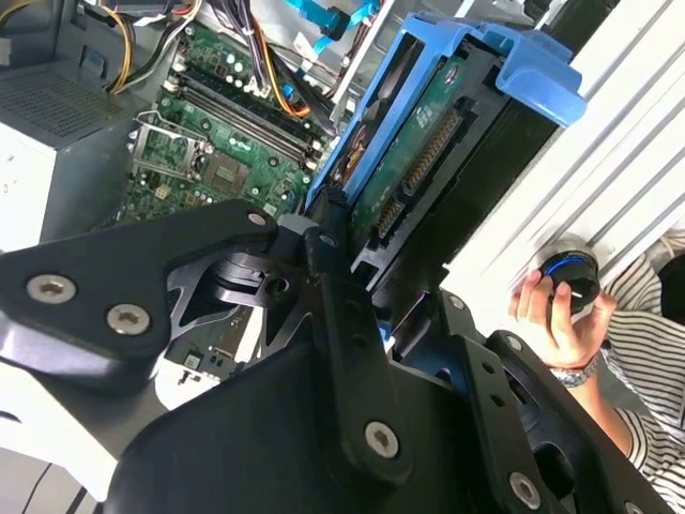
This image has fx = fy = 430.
Depth of pixel 284,85 from the viewer in millimetres? Roughly is fine. Reply in plain English. Answer: Pixel 284,85 sits about 360 mm away.
Depth of pixel 457,386 from the viewer in millimetres? Roughly is fine. Reply in plain English. Answer: Pixel 457,386 sits about 91 mm away.
Depth of pixel 28,489 from the viewer in millimetres? Roughly is fine. Reply in plain English. Answer: Pixel 28,489 sits about 1212 mm away.
Depth of pixel 448,168 from the viewer in millimetres? Roughly is fine. Reply in plain English. Answer: Pixel 448,168 sits about 111 mm away.
Depth of pixel 546,421 from the viewer in millimetres? Roughly is fine. Reply in plain English. Answer: Pixel 546,421 sits about 98 mm away.
Depth of pixel 626,108 from the viewer in millimetres? Roughly is fine. Reply in plain English. Answer: Pixel 626,108 sits about 404 mm away.
For this image, determine the depth of pixel 462,34. I need it in millimetres. Roughly is fine. Reply in plain English. Answer: The depth is 115 mm.
